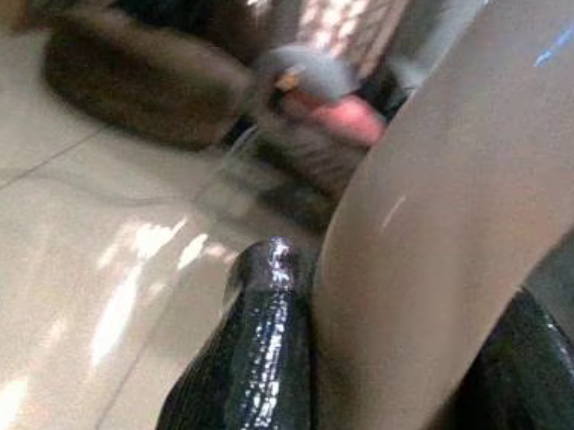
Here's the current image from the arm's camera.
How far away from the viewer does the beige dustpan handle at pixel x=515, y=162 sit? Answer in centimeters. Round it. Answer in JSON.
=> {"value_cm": 6}
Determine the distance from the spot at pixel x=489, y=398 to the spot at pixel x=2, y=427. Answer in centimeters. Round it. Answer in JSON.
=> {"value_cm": 108}
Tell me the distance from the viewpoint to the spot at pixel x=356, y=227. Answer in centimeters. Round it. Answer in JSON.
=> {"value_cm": 6}
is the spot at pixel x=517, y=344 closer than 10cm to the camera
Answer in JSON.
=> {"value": true}
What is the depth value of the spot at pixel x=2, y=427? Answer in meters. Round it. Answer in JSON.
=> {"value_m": 0.98}
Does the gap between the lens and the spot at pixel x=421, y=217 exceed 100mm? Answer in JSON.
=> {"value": false}
